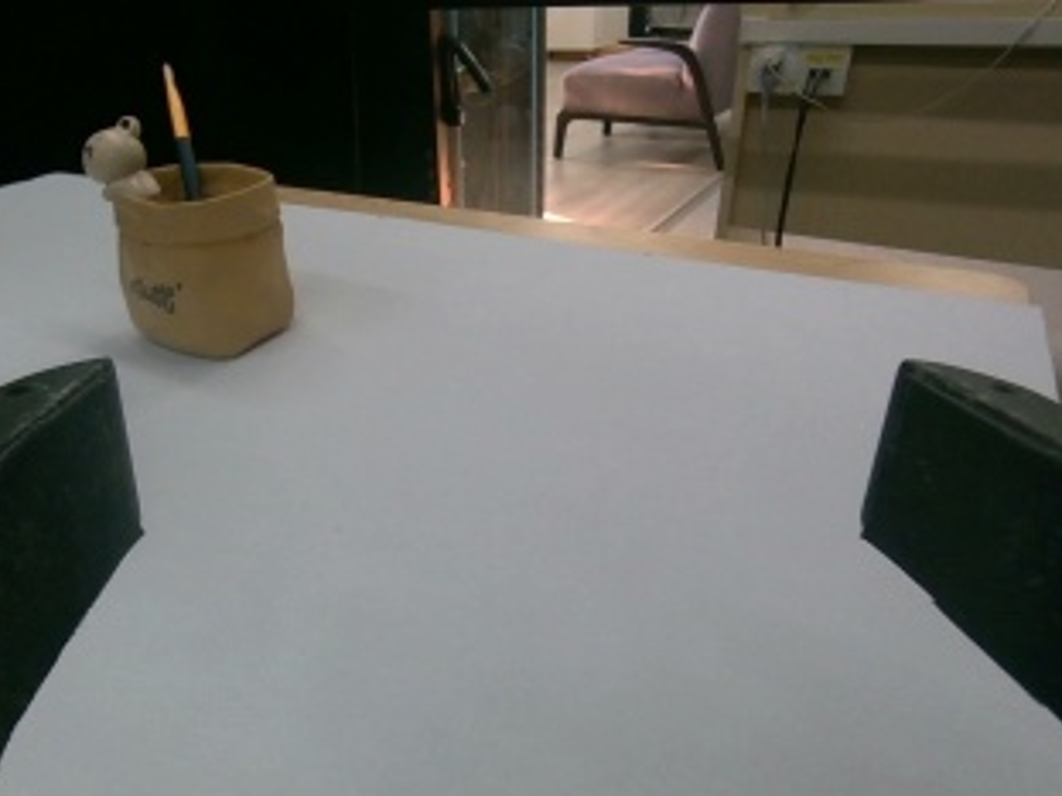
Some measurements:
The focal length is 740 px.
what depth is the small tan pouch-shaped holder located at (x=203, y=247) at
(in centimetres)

about 32.7 cm

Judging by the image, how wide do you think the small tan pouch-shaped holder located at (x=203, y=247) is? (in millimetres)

about 77 mm

